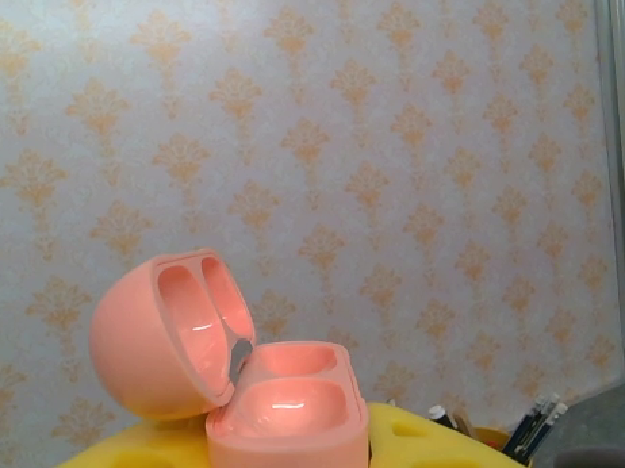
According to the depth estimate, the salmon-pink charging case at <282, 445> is 60 millimeters from the camera.
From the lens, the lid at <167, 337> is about 63 millimeters away.
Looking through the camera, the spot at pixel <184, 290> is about 85 millimeters away.
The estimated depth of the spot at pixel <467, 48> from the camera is 689 millimeters.
